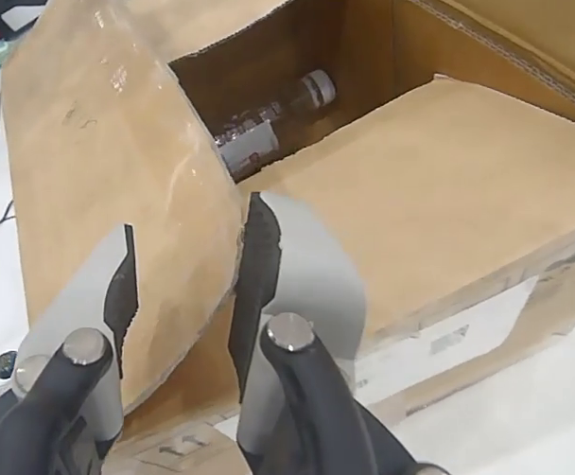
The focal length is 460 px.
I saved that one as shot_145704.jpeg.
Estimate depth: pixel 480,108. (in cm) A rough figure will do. 21 centimeters.
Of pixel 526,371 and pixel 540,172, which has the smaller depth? Pixel 540,172.
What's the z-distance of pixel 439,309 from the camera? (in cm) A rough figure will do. 17 centimeters.
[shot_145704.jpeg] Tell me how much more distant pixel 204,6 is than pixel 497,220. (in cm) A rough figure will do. 11 centimeters.
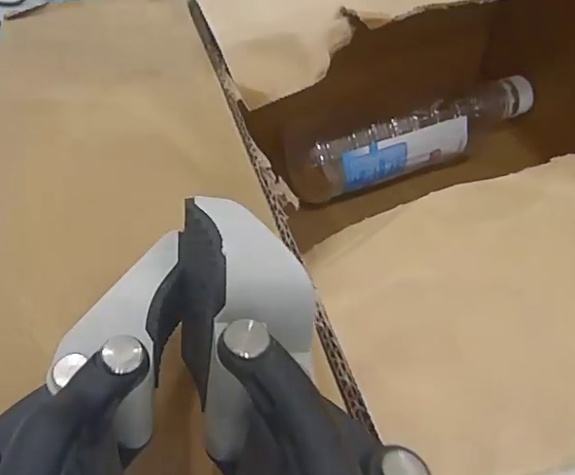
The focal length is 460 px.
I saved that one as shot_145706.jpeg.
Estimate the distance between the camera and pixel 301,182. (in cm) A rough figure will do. 37 centimeters.
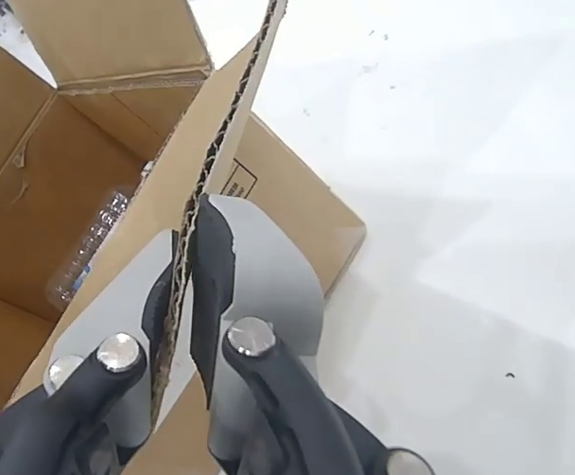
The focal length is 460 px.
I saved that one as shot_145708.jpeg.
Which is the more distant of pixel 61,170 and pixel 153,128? Pixel 61,170.
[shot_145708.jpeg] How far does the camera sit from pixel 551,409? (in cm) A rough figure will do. 23 centimeters.
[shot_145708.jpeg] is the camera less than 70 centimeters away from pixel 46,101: Yes.
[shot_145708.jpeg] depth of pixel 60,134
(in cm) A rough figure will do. 43 centimeters.
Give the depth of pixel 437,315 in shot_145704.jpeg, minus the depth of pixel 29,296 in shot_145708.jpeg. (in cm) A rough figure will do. -28 centimeters.
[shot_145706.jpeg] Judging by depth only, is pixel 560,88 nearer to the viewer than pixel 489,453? No.
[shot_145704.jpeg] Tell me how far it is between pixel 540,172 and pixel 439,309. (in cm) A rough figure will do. 6 centimeters.
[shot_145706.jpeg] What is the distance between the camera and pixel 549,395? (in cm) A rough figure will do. 14 centimeters.
